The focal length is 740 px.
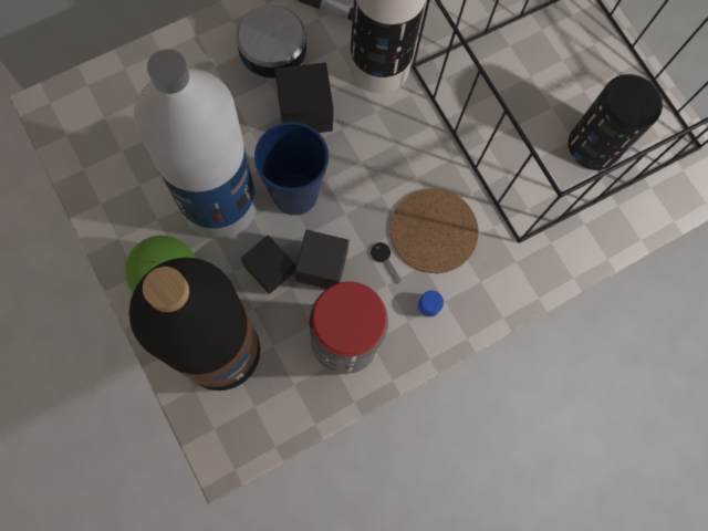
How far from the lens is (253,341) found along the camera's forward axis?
2.441ft

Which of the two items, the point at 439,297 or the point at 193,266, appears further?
the point at 439,297

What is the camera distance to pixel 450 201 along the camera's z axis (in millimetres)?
877

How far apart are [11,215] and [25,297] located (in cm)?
17.6

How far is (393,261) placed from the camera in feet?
2.818

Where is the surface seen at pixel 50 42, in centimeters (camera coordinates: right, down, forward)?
(-44.7, -32.8, 108.5)

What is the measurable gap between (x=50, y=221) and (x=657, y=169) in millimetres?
1153

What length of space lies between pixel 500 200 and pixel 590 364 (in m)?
0.728

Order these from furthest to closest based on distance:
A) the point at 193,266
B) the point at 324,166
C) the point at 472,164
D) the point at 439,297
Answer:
1. the point at 472,164
2. the point at 439,297
3. the point at 324,166
4. the point at 193,266

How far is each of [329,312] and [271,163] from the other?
0.214 meters

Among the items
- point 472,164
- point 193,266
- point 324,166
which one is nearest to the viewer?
point 193,266

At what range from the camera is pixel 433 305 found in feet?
2.698

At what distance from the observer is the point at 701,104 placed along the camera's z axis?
1.630 m

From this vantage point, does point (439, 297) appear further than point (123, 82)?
No

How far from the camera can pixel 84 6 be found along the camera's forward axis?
1.054 m

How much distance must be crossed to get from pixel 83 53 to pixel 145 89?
610 millimetres

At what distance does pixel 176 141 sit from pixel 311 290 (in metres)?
0.282

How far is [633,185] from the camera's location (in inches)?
35.33

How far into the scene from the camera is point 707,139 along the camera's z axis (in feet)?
2.923

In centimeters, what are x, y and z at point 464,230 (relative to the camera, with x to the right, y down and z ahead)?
(13.0, -4.1, 86.8)

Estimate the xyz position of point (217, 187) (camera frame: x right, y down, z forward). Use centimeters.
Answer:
(-13.2, -7.5, 70.9)

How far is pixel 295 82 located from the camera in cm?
84.6

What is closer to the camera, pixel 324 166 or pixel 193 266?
pixel 193 266
